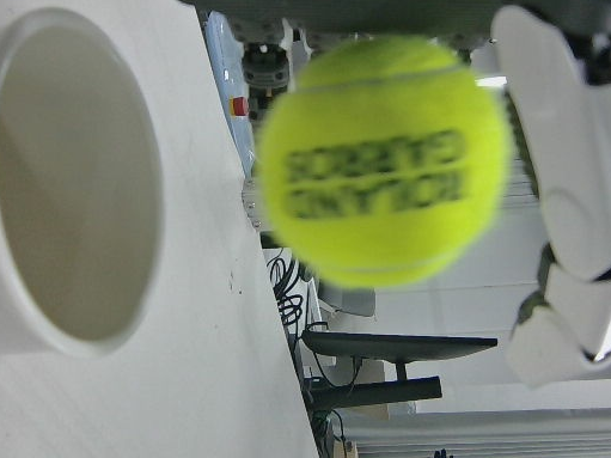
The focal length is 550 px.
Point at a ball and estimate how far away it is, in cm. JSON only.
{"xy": [384, 159], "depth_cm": 10.0}
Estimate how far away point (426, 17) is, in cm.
9.7
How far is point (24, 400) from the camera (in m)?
0.253
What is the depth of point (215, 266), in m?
0.546
